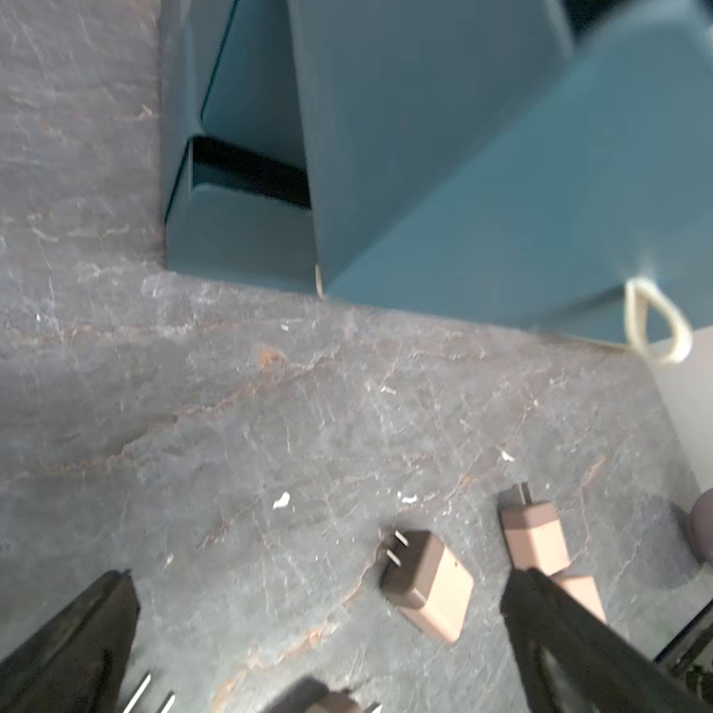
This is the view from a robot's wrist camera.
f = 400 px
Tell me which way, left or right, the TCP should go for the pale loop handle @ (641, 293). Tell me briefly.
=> Should be right.
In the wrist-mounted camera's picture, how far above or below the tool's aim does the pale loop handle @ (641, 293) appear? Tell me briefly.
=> About 5 cm up.
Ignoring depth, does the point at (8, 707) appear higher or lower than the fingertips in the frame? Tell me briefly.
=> In the frame, the point at (8, 707) appears lower than the fingertips.
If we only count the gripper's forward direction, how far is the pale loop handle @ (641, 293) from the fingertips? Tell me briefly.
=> Estimated 4 cm.
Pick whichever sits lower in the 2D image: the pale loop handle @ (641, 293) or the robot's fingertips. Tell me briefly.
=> The robot's fingertips are lower in the 2D image.
